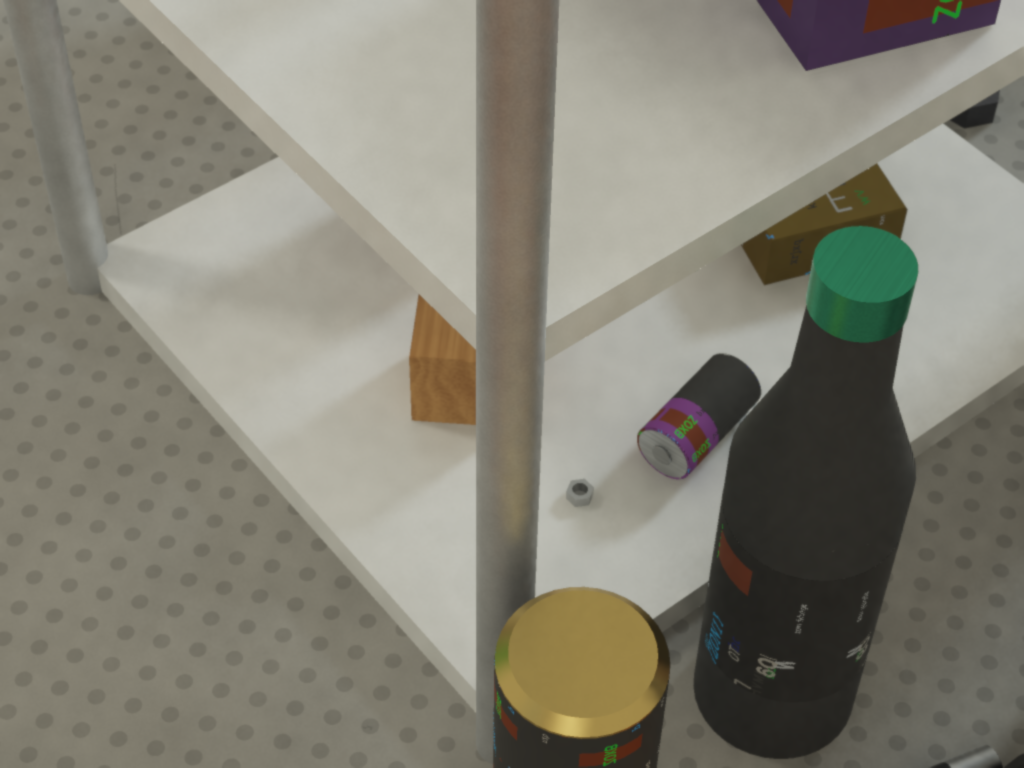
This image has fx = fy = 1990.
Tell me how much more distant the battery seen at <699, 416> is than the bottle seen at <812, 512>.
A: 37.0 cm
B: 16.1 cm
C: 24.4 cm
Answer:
B: 16.1 cm
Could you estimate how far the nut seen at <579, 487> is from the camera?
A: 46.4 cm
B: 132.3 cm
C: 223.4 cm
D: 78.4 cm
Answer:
D: 78.4 cm
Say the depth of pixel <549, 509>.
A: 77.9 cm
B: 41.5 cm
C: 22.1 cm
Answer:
A: 77.9 cm
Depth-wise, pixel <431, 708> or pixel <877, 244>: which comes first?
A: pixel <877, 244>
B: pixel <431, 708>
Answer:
A: pixel <877, 244>
